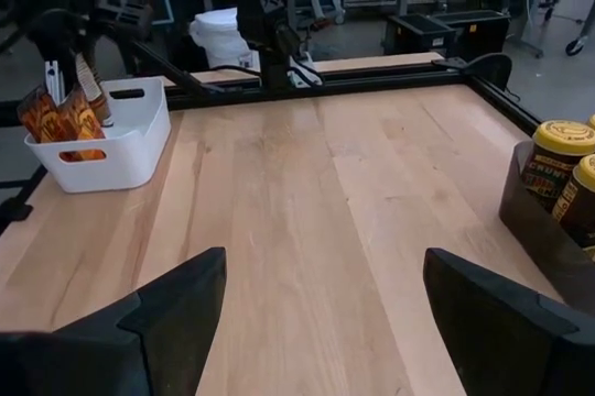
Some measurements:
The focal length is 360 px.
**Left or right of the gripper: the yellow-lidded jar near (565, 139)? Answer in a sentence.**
To reach the yellow-lidded jar near (565, 139), the hand has to go right.

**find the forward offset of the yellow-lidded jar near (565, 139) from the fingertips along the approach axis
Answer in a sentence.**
Projected onto the approach axis, the distance from the fingertips to the yellow-lidded jar near (565, 139) comes to 22.0 centimeters.

